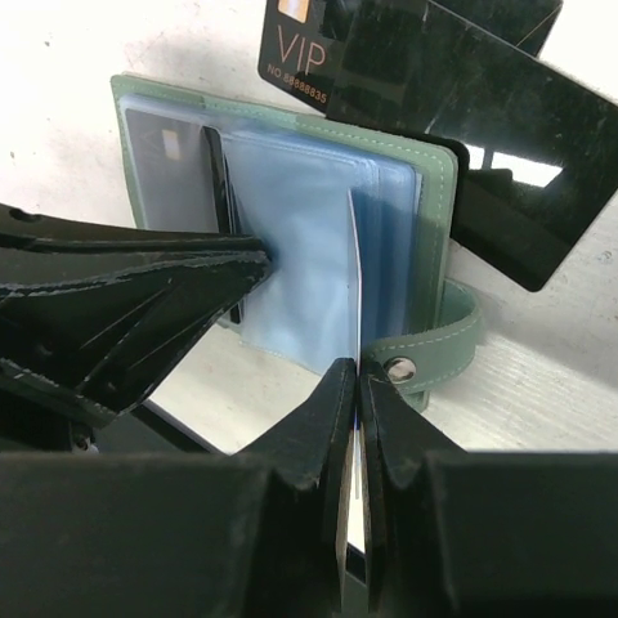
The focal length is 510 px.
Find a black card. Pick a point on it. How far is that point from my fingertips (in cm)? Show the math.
Where the fingertips would meet: pixel (356, 371), depth ~ 14.9 cm
Black card: pixel (554, 148), depth ~ 12.7 cm
Ahead = object depth - fingertip depth = 12.7 - 14.9 = -2.2 cm
Right of the fingertips ~ 5.0 cm
Down from the fingertips ~ -5.9 cm
Distance = sqrt(ahead**2 + right**2 + down**2) = sqrt((-2.2)**2 + 5.0**2 + (-5.9)**2) = 8.0 cm
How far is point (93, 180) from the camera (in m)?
0.258
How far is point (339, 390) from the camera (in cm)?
11.5
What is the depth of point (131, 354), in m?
0.183
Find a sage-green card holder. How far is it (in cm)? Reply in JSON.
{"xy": [170, 180], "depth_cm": 20.6}
